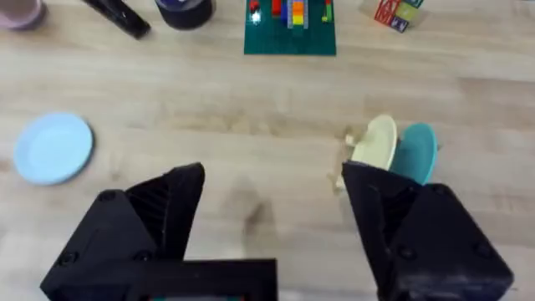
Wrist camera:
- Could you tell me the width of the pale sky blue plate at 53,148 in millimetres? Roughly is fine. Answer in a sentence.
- The pale sky blue plate at 53,148 is approximately 124 mm in width.
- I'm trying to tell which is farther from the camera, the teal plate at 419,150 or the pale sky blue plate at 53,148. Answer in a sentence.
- Comparing the pale sky blue plate at 53,148 and the teal plate at 419,150, the more distant object is the pale sky blue plate.
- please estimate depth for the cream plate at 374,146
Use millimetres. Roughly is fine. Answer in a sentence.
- Measured from the camera, the cream plate at 374,146 is 409 mm away.
